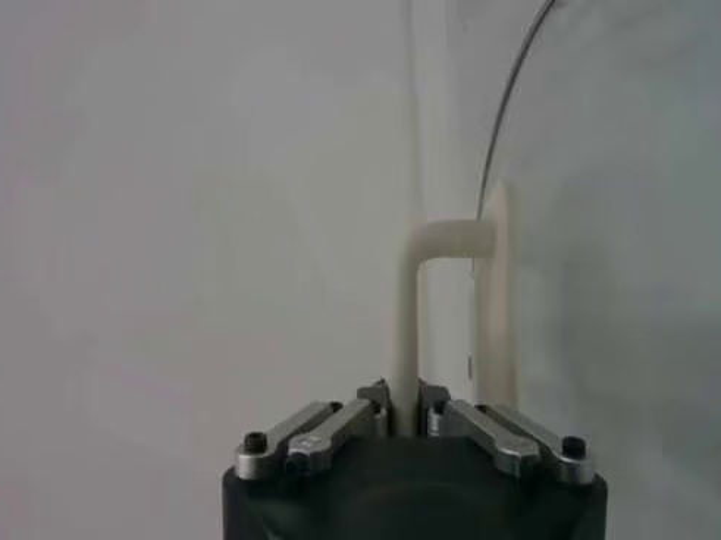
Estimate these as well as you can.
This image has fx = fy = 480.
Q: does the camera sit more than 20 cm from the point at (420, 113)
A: Yes
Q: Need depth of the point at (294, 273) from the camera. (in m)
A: Approx. 0.539 m
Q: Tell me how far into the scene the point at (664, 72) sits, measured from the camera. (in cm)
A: Approx. 18.6 cm
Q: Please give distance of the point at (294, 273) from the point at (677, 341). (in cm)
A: Approx. 40.8 cm
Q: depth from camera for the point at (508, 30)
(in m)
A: Approx. 0.333 m
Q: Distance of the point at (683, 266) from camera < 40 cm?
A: Yes
